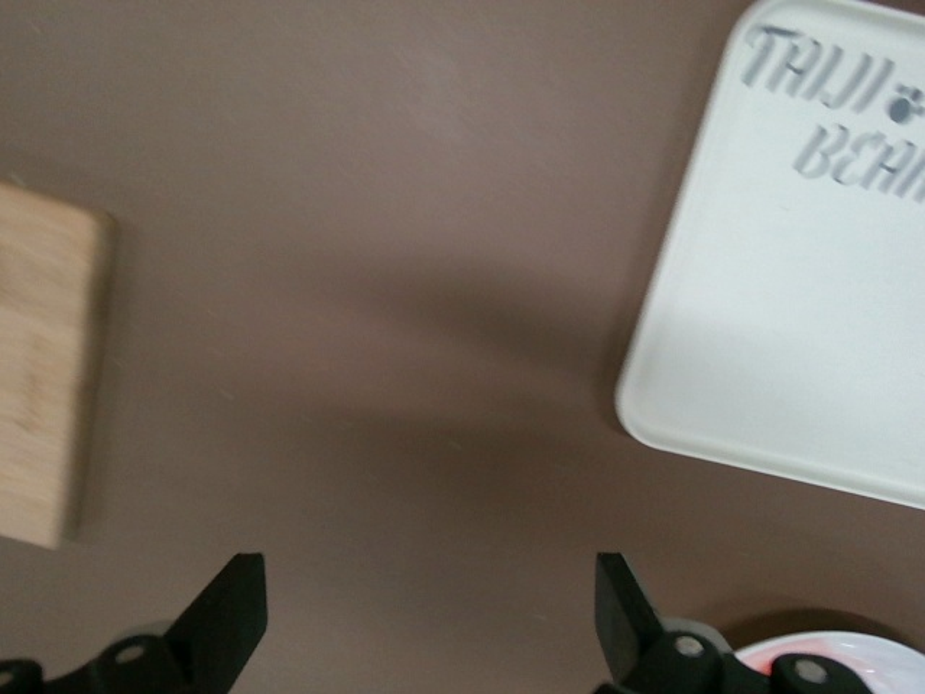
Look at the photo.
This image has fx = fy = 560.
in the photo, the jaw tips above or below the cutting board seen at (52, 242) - below
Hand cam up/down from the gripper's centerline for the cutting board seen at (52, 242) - up
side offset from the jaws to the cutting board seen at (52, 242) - left by 9.4in
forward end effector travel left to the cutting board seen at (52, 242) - 7.0in
